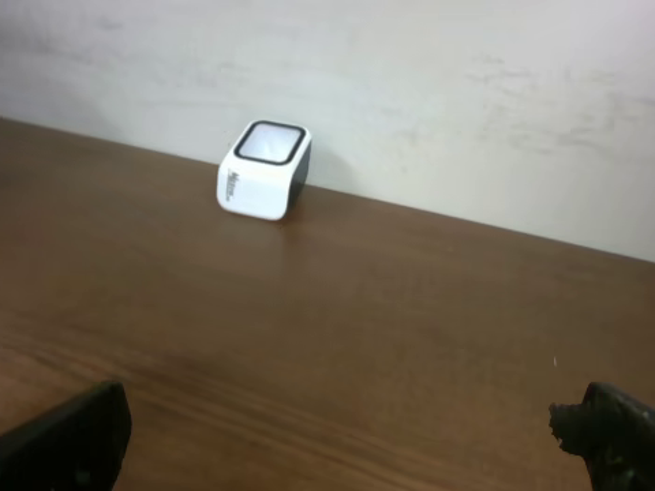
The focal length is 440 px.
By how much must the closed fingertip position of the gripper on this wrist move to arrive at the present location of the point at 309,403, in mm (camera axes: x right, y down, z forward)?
(-17, 75, 215)

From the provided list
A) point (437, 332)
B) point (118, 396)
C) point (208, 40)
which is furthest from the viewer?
point (208, 40)

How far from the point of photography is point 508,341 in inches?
15.31

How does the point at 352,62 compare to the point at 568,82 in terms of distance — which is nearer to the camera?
the point at 568,82

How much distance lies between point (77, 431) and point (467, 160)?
0.561 metres

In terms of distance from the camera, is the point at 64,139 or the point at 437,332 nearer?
the point at 437,332

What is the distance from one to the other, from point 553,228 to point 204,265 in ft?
1.465

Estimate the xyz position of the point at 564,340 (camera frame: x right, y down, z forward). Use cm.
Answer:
(21.9, 8.8, 39.7)

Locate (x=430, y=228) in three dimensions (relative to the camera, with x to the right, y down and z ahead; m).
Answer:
(0.135, -0.022, 0.572)

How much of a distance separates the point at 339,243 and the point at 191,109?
32.5 centimetres

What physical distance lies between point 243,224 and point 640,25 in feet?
1.590

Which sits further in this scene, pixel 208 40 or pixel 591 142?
pixel 208 40

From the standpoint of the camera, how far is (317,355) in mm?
351

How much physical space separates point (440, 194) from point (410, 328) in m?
0.269

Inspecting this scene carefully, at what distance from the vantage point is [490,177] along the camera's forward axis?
0.572m

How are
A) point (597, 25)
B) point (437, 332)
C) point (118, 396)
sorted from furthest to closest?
point (597, 25)
point (437, 332)
point (118, 396)

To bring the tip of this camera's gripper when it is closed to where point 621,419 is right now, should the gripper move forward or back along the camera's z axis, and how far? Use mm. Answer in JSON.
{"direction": "back", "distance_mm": 20}

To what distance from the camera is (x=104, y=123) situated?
71.7 centimetres

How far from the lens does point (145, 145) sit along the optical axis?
713 millimetres

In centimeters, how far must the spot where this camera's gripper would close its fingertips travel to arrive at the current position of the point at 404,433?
22.5

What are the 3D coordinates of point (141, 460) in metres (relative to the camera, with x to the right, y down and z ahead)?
(-0.108, 0.125, 0.262)

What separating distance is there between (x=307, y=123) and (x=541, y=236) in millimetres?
355

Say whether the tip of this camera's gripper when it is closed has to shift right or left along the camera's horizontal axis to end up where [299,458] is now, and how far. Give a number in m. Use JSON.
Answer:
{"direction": "left", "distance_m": 0.021}

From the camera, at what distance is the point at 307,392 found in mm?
318

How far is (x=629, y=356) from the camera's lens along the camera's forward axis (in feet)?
1.269

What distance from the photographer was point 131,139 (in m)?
0.716

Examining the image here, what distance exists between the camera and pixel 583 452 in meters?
0.087
